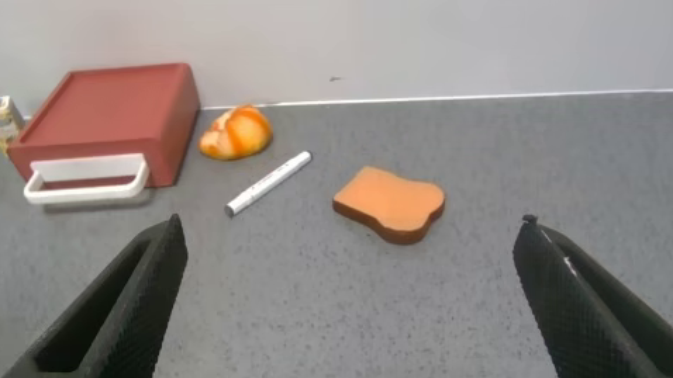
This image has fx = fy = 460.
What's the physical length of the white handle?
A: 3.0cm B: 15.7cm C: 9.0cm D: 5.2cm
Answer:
B
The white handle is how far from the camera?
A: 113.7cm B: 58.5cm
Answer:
B
